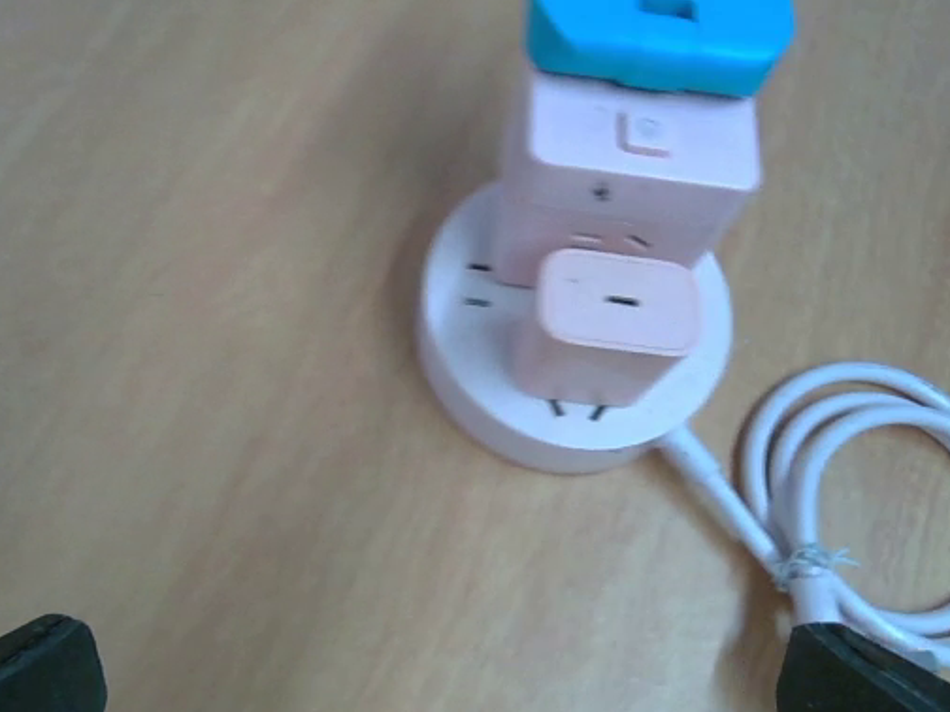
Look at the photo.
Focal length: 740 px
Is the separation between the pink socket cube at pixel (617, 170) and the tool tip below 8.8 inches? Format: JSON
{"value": true}
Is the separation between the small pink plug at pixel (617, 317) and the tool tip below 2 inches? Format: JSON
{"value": false}
